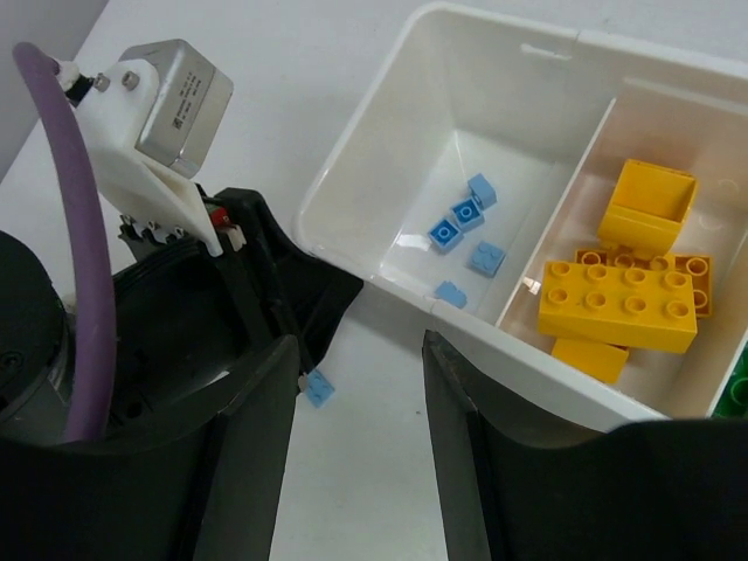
Estimate the left/right move needed to align the gripper with the tiny light blue brick at (486, 260). (in centimetres)
right by 7.1 centimeters
Quick one: lateral offset from the jaws to the light blue lego at (484, 193)? (in centimetres)
right by 7.0 centimeters
How far forward, along the gripper's axis, is the light blue lego at (484, 193) from the tips of the jaws? (in centimetres)
13.6 centimeters
Suppose you drive the end effector forward by 20 centimeters. Would you still come up short of the tiny light blue brick at (486, 260)?
no
